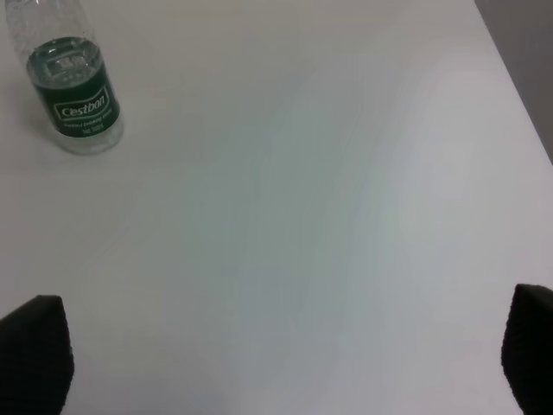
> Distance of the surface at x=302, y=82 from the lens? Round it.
0.49 metres from the camera.
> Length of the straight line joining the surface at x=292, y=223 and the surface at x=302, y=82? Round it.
They're about 0.16 metres apart.
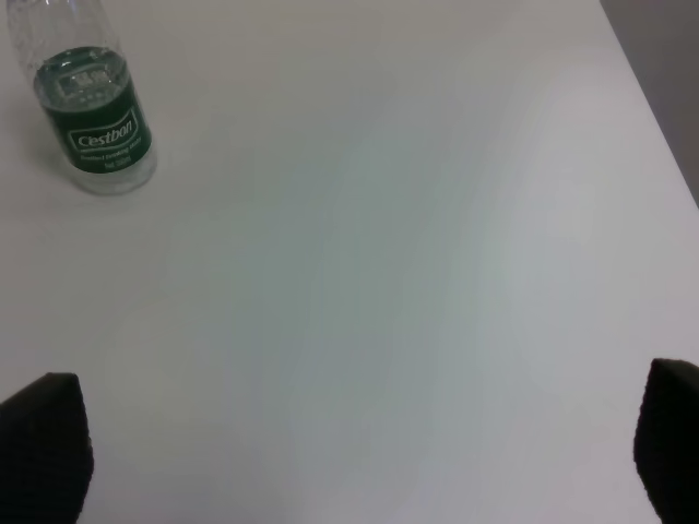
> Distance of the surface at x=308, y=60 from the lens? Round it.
0.52 metres from the camera.
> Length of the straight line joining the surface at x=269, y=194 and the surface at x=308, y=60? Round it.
They're about 0.14 metres apart.
